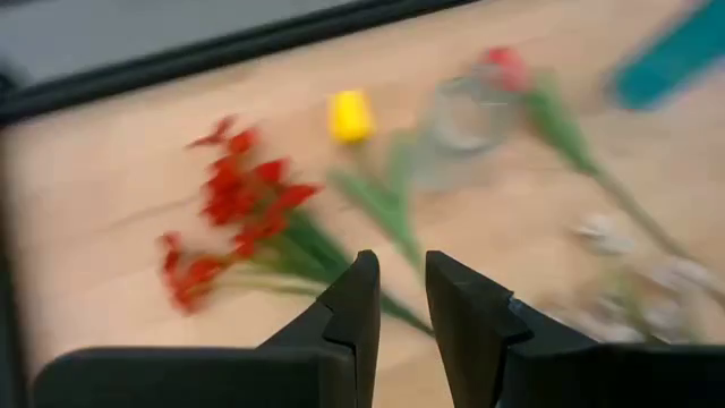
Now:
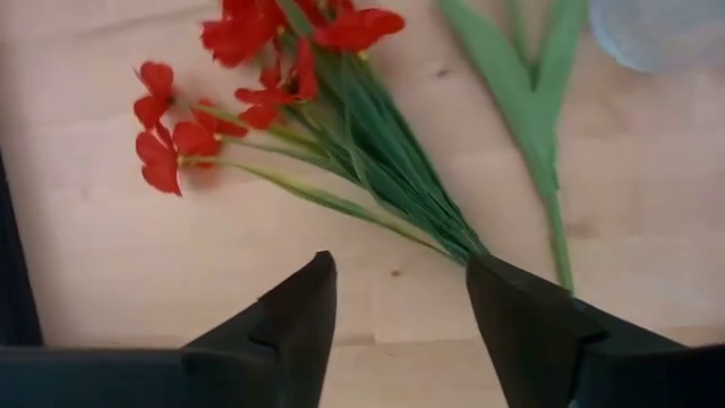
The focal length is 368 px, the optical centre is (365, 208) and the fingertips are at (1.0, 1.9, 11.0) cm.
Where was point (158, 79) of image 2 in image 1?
[172, 243]
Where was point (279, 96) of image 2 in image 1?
[258, 236]
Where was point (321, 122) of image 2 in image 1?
[283, 246]
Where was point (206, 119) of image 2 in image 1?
[206, 261]
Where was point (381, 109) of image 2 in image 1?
[315, 232]
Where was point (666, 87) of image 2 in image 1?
[453, 197]
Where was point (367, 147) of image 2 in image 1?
[317, 255]
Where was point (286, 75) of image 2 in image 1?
[263, 223]
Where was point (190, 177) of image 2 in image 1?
[194, 303]
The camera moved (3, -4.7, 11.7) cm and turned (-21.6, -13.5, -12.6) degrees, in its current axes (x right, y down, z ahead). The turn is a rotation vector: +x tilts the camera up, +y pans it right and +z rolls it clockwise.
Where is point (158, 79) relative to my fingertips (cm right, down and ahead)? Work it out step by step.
Match in image 1: (172, 243)
Lens distortion: small
Without the rotation = (172, 243) rotated by (21.6, 13.5, 12.6) degrees = (277, 72)
Shift in x = 277 - 158 = 119 px
Pixels from centre = 277 - 365 = -88 px
Depth = (focal length * move right - pixels from centre * move ahead) / shift = (368 * 3 - (-88) * 11.7) / 119 = (1104 - (-1029.6)) / 119 = 2133.6 / 119 = 17.9 cm
Right of the camera = (x - centre x) * depth / focal length = (158 - 365) * 17.9 / 368 = -10.1 cm
Down from the camera = (y - centre y) * depth / focal length = (79 - 208) * 17.9 / 368 = -6.3 cm
Offset = (right, down, depth) - fingertips = (-10.1, -6.3, 17.9) - (1.0, 1.9, 11.0) = (-11.1, -8.2, 6.9) cm
Between the fingers? no
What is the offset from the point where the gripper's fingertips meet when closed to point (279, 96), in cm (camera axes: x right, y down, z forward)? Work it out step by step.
Match in image 1: (258, 236)
Lens distortion: small
Without the rotation = (258, 236) rotated by (21.6, 13.5, 12.6) degrees = (357, 81)
Shift in x = 357 - 279 = 78 px
Pixels from centre = 357 - 365 = -8 px
Depth = (focal length * move right - pixels from centre * move ahead) / shift = (368 * 3 - (-8) * 11.7) / 78 = (1104 - (-93.6)) / 78 = 1197.6 / 78 = 15.4 cm
Right of the camera = (x - centre x) * depth / focal length = (279 - 365) * 15.4 / 368 = -3.6 cm
Down from the camera = (y - centre y) * depth / focal length = (96 - 208) * 15.4 / 368 = -4.7 cm
Offset = (right, down, depth) - fingertips = (-3.6, -4.7, 15.4) - (1.0, 1.9, 11.0) = (-4.6, -6.6, 4.4) cm
Between the fingers? no
